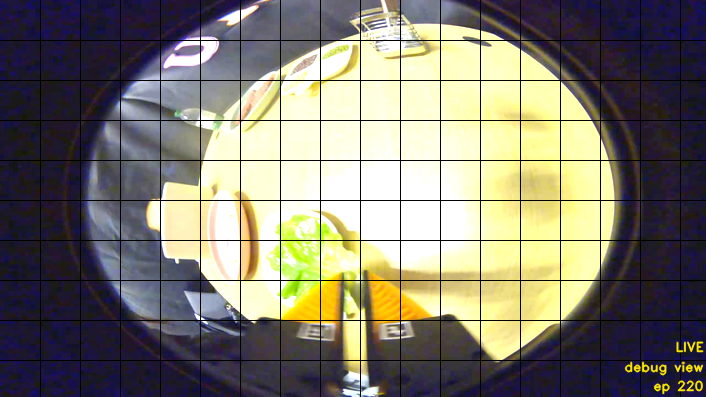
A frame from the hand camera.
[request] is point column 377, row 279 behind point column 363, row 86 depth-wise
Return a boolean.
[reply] False
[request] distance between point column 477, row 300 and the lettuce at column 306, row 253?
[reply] As the crow flies, point column 477, row 300 to the lettuce at column 306, row 253 is 17.5 cm.
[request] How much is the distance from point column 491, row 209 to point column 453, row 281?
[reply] The actual distance between point column 491, row 209 and point column 453, row 281 is close to 7.8 cm.
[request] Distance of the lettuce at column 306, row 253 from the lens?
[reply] The lettuce at column 306, row 253 is at a depth of 17.4 cm.
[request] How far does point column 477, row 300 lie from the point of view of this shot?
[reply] Point column 477, row 300 appears at a camera distance of 11.3 cm.
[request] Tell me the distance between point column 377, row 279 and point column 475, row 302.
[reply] The distance from point column 377, row 279 to point column 475, row 302 is 9.8 cm.
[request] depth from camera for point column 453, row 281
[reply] Point column 453, row 281 sits 12.8 cm from the camera.
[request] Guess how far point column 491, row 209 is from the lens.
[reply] The depth at point column 491, row 209 is 12.0 cm.
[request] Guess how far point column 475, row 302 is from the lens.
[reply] From the viewpoint of this photo, point column 475, row 302 is 11.3 cm away.
